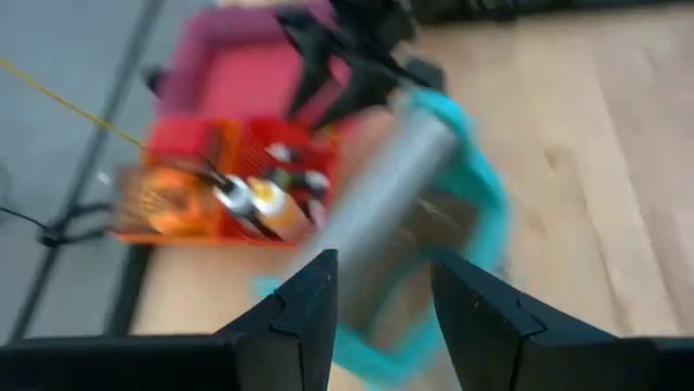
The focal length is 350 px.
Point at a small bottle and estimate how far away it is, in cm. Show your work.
Location: (280, 215)
Opposite edges: (261, 224), (286, 194)
Span in pixels = √((286 − 261)² + (224 − 194)²) = 39 px
True span ≈ 3.6 cm
Depth = focal length × true span ÷ span in pixels = 350 × 3.6 ÷ 39 = 32.3 cm
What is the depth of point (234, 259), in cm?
39.8
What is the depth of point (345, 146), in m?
0.437
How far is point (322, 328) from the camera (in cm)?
7.8
